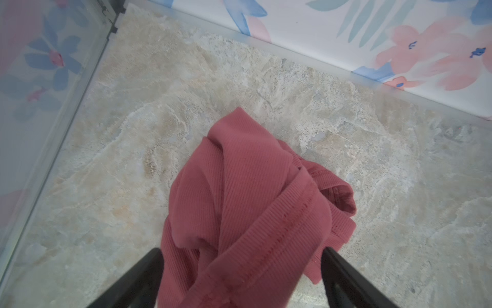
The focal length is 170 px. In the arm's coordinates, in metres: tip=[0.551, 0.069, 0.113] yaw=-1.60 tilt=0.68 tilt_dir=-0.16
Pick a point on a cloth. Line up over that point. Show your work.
Cloth: pixel (260, 208)
Where the gripper would land: (240, 257)
Gap right in the image: about 0.012 m
Gap up in the image: about 0.024 m
Image right, in the arm's axes = (cos(yaw), sin(yaw)) = (cos(-1.60), sin(-1.60)) = (-0.029, -1.000)
Image up, in the arm's axes = (-sin(yaw), cos(yaw)) = (1.000, -0.029)
Move = gap right * image right + gap up * image up = 0.012 * (-0.029, -1.000) + 0.024 * (1.000, -0.029) = (0.024, -0.013) m
Target = tip + move = (0.551, 0.069) + (0.024, -0.013) = (0.575, 0.056) m
Distance to move = sqrt(0.024^2 + (-0.013)^2) = 0.027 m
Already lined up (within 0.02 m)? 0.027 >= 0.02, so no
